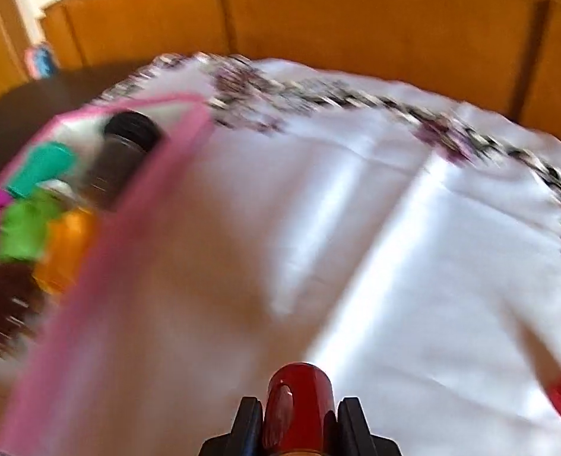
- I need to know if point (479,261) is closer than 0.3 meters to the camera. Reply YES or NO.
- YES
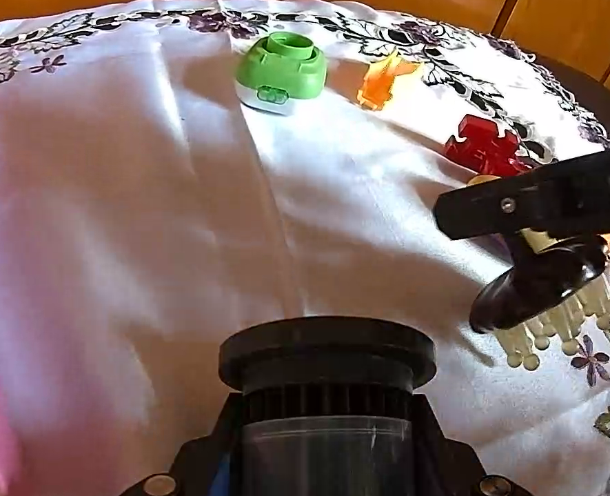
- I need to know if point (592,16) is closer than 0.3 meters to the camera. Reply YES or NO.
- NO
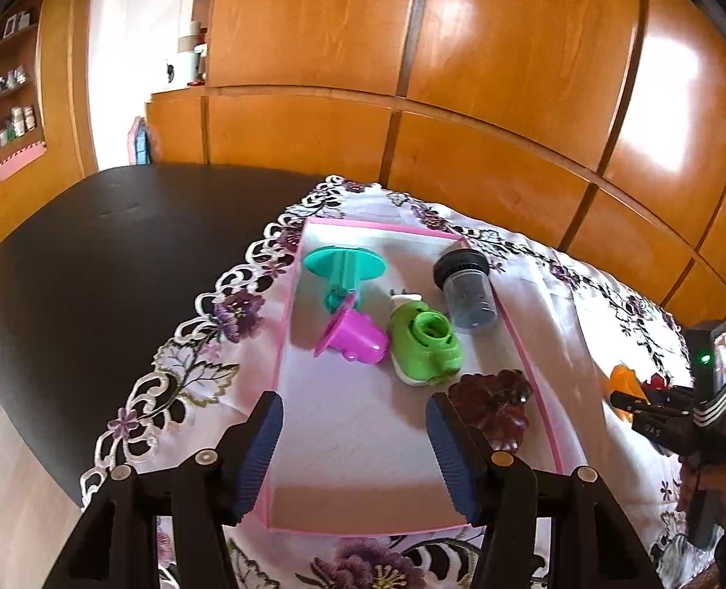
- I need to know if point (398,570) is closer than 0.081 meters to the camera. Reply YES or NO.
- NO
